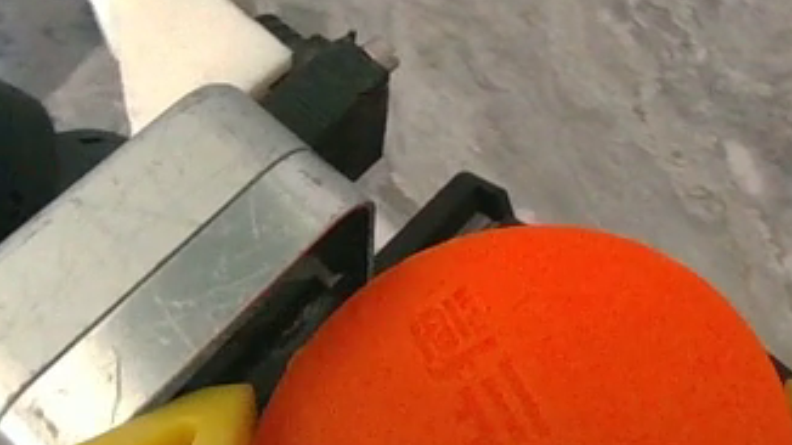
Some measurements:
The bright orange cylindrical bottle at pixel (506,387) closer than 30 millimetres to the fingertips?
Yes.
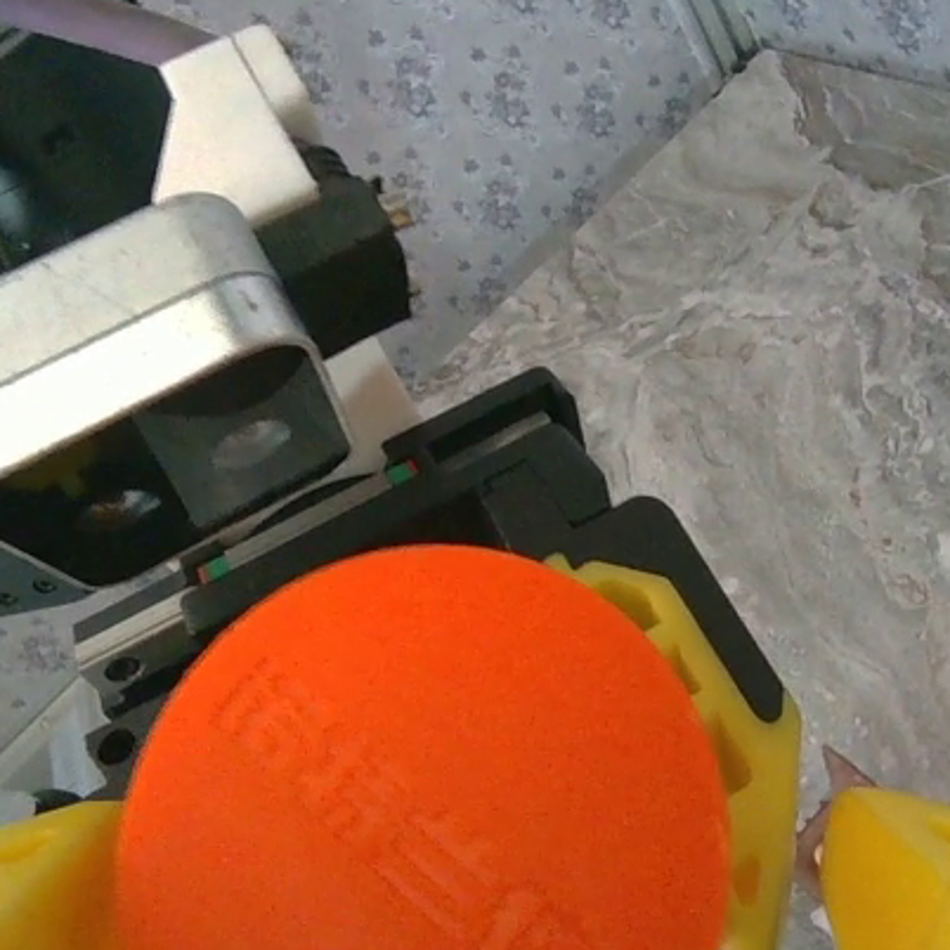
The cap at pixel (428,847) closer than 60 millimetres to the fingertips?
Yes.
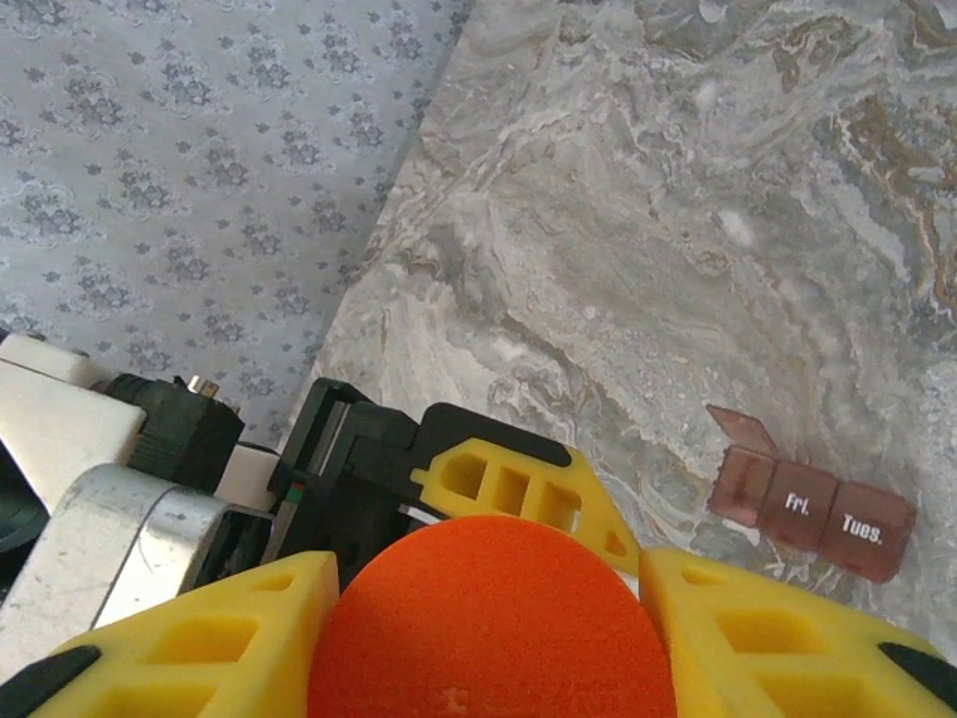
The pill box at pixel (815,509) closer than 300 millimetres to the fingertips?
Yes.
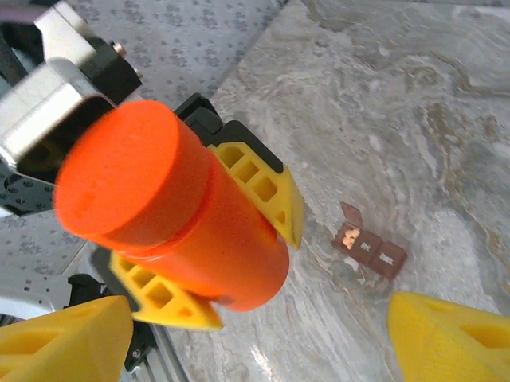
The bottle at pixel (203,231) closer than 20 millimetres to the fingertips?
No.
